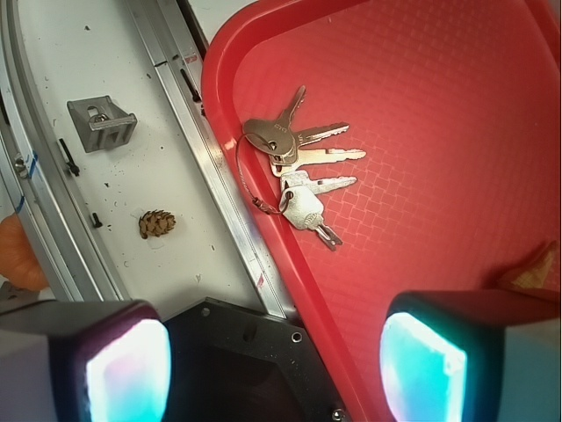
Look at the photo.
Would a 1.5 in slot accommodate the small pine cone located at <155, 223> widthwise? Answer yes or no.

yes

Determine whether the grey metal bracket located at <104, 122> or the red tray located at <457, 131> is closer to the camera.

the grey metal bracket

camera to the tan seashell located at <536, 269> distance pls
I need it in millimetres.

186 mm

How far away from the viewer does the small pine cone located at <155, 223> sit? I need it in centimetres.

19.9 cm

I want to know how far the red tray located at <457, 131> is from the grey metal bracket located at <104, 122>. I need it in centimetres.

23.5 cm

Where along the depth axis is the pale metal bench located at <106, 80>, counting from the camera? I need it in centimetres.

20.2 cm

